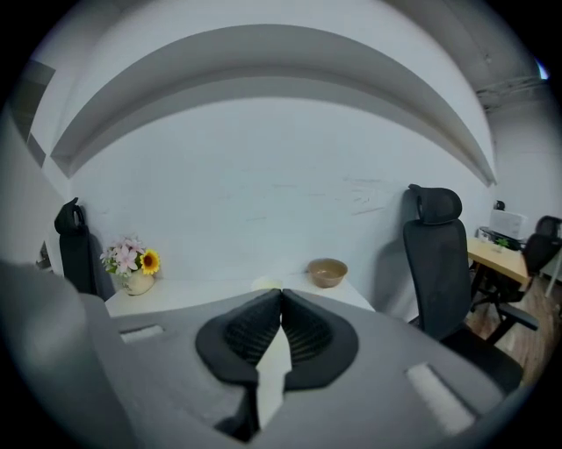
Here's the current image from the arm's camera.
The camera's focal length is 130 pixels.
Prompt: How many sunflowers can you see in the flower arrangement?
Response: There is one sunflower in the arrangement.

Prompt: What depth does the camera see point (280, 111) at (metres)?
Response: I'd say 0.321 m.

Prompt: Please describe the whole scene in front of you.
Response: Your gripper is pointed at a white surface against a plain white wall, with a pot of flowers on the left and a brown bowl to the right of centre. Black office chairs stand on both sides. In the background on the right there is a wooden-topped desk and another dark chair.

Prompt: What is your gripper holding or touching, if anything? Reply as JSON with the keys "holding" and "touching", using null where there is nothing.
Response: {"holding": null, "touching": null}

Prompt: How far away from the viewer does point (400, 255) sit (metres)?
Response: About 0.473 m.

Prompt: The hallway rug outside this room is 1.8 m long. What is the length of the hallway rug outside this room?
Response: The hallway rug is 1.8 m long.

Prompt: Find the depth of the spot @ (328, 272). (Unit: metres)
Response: I'd estimate 0.390 m.

